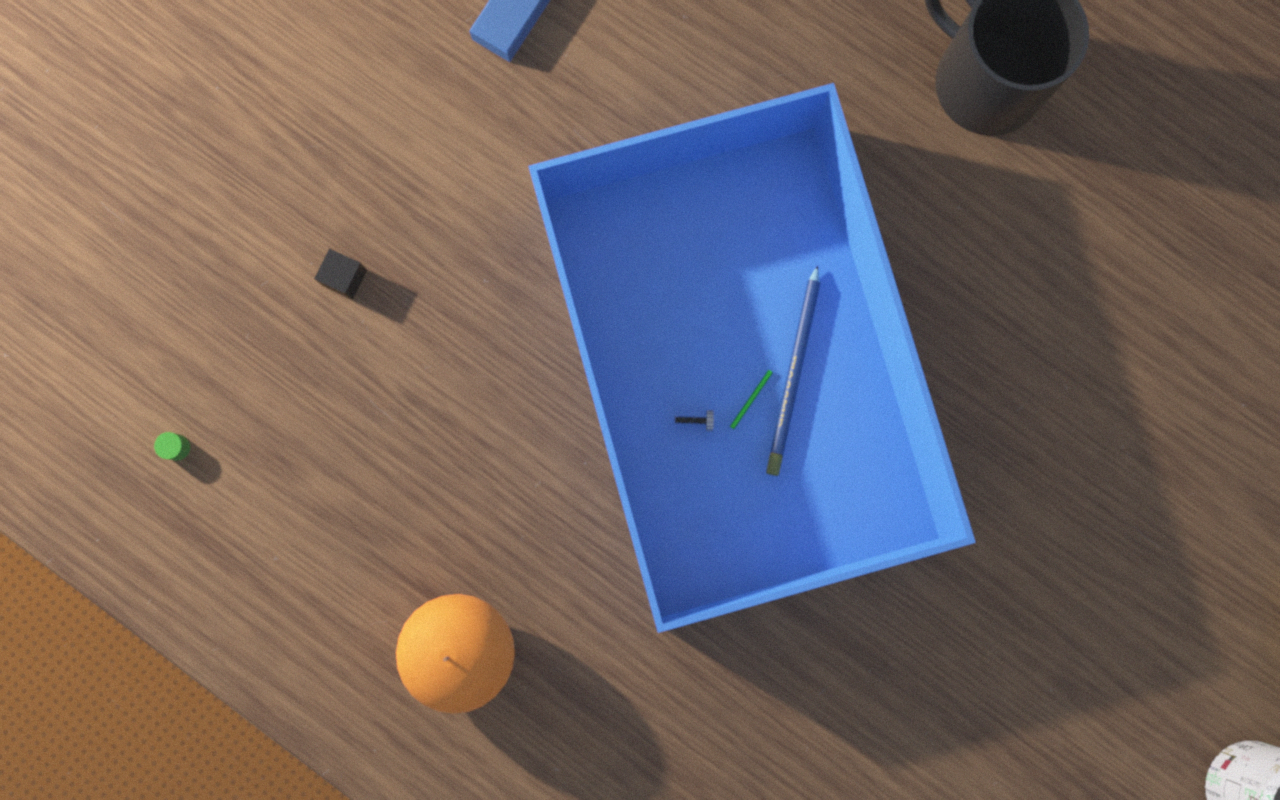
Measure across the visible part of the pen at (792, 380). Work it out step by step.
Real size ≈ 14.5 cm
Endpoints: (772, 475), (817, 266)
Apparent size = √((817 − 772)² + (475 − 266)²) = 214 px
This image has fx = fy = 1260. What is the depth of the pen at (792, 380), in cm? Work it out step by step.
Depth = focal length × real size / apparent size = 1260 × 14.5 / 214 = 85.4 cm
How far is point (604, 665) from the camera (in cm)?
82.9
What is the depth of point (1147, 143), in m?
0.869
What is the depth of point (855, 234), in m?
0.833
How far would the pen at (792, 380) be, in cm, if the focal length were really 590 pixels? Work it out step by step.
Depth = focal length × real size / apparent size = 590 × 14.5 / 214 = 40.0 cm
